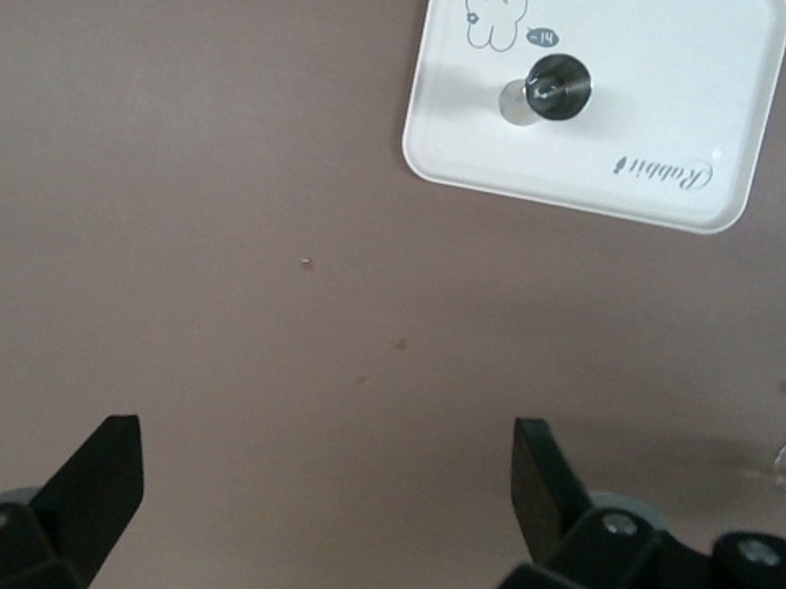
Which horizontal and vertical shift centers the end effector on the bottle at pixel 554,88? (in mm) 141 mm to the right and 128 mm up.
What is the forward (approach-axis) distance from the jaw tips to the bottle at pixel 554,88? (in mm) About 287 mm, forward only.
